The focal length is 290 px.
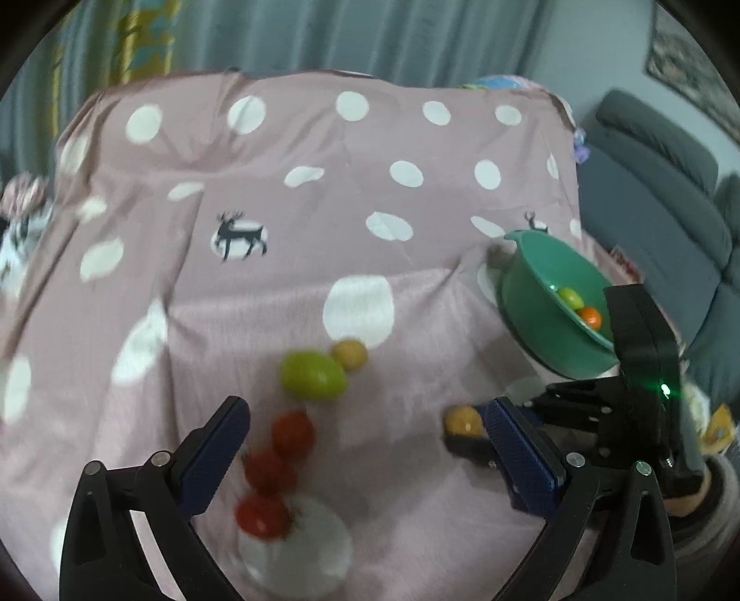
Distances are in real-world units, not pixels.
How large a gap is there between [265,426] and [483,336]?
0.197 metres

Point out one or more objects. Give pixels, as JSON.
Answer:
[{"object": "orange fruit", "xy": [592, 318]}, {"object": "grey sofa", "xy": [661, 184]}]

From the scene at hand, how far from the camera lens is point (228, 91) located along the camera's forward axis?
326mm

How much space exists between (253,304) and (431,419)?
16.3 cm

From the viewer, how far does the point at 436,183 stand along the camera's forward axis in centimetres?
51.4

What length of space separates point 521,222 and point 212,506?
681 mm

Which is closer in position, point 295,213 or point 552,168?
point 295,213

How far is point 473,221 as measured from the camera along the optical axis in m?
0.462

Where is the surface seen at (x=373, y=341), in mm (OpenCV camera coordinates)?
(5, 23, 243)

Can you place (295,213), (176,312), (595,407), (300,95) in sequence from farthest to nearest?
(300,95) → (295,213) → (176,312) → (595,407)

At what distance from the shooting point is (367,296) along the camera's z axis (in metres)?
0.251

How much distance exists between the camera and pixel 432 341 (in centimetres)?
24.4

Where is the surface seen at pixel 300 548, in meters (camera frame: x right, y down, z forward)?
(-0.039, 0.136, 0.121)

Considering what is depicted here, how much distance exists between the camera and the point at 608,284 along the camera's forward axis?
30.0cm

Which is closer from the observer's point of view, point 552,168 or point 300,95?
point 300,95

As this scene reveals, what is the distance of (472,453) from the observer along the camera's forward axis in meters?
0.168

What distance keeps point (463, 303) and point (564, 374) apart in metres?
0.141

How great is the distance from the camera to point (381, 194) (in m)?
0.440
